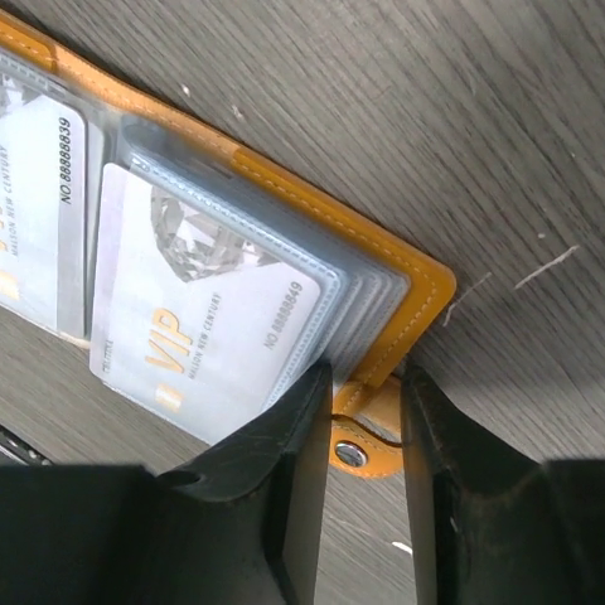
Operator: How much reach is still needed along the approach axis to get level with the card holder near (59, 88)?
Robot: About 3.0 centimeters, forward only.
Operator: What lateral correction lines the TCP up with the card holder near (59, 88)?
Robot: Looks like 6.5 centimeters to the left.
